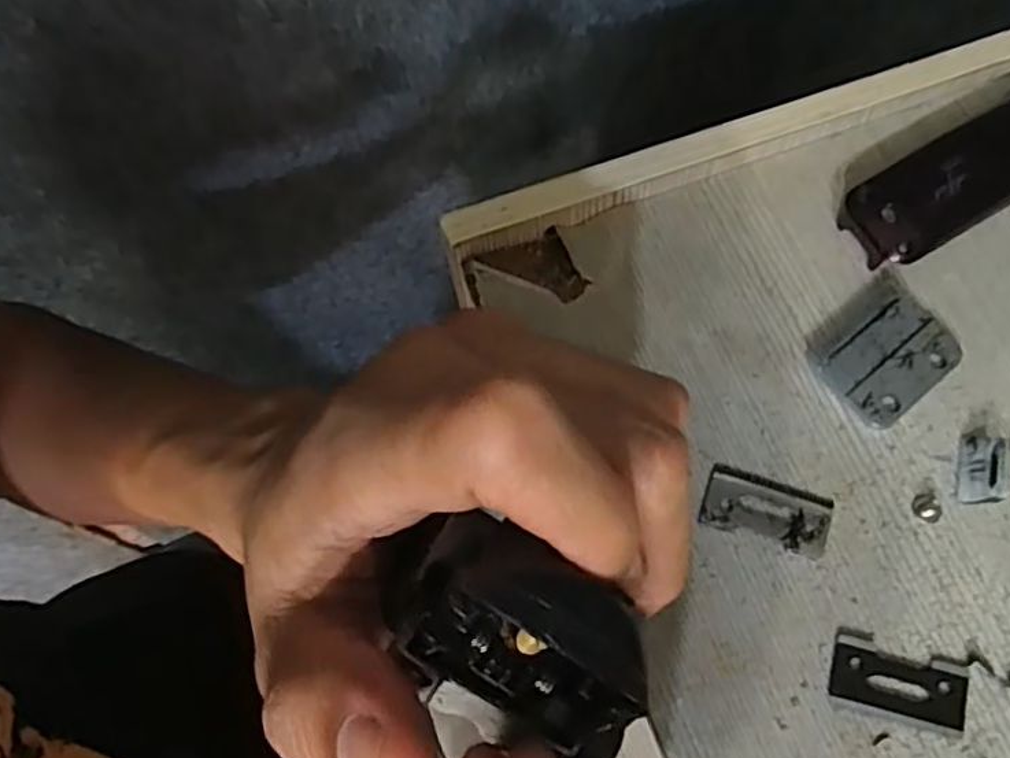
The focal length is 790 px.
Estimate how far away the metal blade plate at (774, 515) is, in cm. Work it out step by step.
Edges: (703, 491), (829, 531)
Actual size ≈ 4.2 cm
Size in the image = √((829 - 703)² + (531 - 491)²) = 132 px
Distance from the camera = focal length · actual size / size in the image = 790 · 4.2 / 132 = 25.1 cm
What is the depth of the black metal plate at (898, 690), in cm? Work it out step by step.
Edges: (830, 663), (966, 704)
Actual size ≈ 4.2 cm
Size in the image = √((966 - 830)² + (704 - 663)²) = 142 px
Distance from the camera = focal length · actual size / size in the image = 790 · 4.2 / 142 = 23.4 cm
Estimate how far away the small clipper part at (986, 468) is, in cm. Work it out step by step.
Edges: (982, 432), (982, 504)
Actual size ≈ 2.3 cm
Size in the image = 504 - 432 = 72 px
Distance from the camera = focal length · actual size / size in the image = 790 · 2.3 / 72 = 25.2 cm
